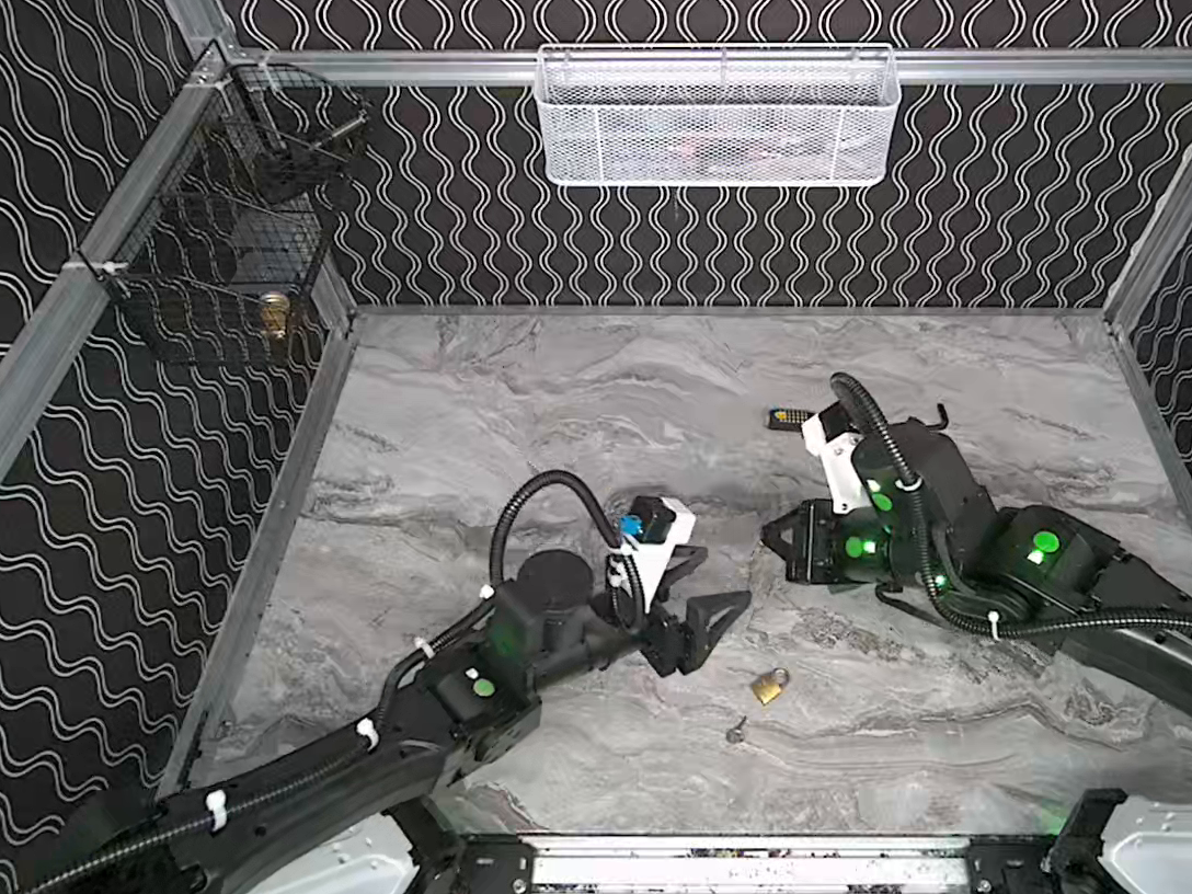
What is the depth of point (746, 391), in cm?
113.3
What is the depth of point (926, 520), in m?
0.543
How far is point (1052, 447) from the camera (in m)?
1.067
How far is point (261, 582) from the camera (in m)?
0.985
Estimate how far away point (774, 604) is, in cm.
93.4
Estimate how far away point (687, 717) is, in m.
0.858
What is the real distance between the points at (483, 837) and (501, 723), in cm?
28.6
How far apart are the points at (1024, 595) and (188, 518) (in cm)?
86.2
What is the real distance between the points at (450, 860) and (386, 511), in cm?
46.7
